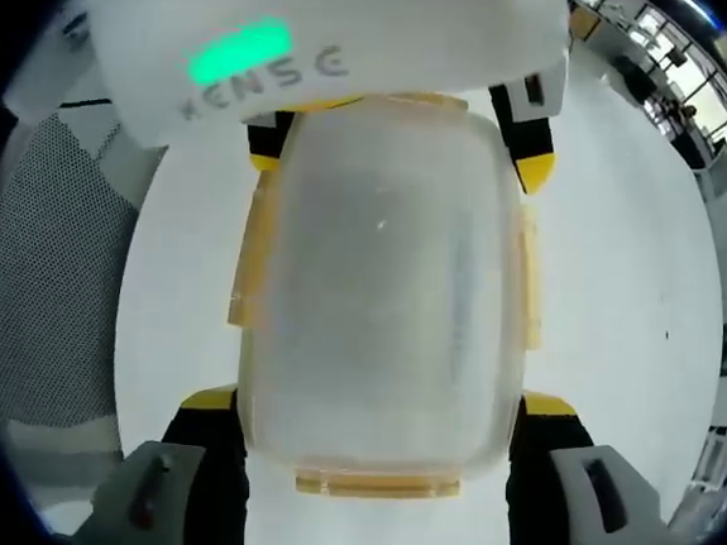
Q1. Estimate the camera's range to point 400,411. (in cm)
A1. 9

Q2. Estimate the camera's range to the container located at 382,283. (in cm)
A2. 10

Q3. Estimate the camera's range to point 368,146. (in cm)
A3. 11

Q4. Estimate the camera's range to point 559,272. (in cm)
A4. 17

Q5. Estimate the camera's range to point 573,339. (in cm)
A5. 16

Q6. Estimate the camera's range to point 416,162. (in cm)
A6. 11

